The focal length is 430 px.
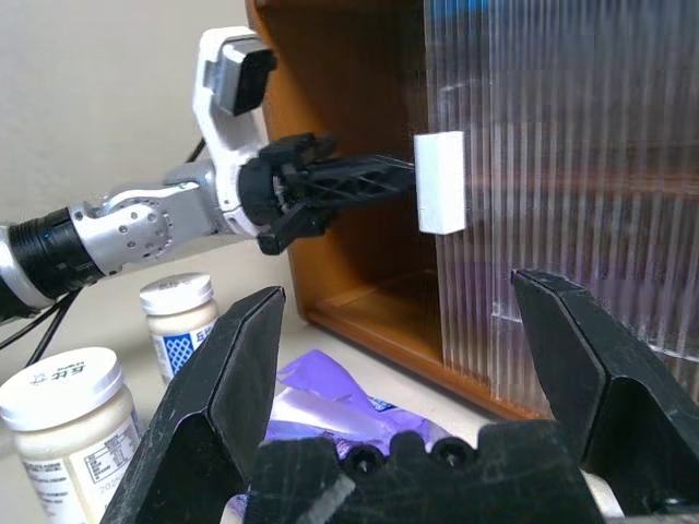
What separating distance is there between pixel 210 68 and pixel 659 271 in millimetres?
253

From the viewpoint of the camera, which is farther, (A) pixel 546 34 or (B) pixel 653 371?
(A) pixel 546 34

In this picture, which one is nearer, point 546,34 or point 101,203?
point 546,34

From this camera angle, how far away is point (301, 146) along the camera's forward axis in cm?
27.5

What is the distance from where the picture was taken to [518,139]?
0.235 metres

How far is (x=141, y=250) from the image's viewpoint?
0.963 ft

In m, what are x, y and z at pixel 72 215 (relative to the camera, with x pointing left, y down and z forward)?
(0.178, -0.029, 0.278)

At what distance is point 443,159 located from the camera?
0.242 meters

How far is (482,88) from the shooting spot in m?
0.245

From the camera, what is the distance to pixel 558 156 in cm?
22.2

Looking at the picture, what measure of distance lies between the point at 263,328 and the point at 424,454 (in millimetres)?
46

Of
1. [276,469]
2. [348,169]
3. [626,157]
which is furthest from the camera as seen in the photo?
[348,169]

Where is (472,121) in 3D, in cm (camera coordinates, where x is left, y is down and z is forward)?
(-7.5, -8.1, 25.3)

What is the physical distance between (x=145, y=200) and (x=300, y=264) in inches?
6.70

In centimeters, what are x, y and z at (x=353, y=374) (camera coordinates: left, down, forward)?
(-0.6, 9.1, 33.8)

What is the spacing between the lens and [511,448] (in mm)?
57

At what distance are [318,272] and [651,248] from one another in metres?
0.295

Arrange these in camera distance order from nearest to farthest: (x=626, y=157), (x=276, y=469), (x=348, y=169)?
(x=276, y=469) → (x=626, y=157) → (x=348, y=169)

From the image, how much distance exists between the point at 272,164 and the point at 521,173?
0.147 metres

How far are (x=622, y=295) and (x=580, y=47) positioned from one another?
0.123 metres

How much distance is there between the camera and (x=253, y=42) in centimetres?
25.0

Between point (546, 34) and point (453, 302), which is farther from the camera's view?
point (453, 302)

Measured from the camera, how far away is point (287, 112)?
38.9cm
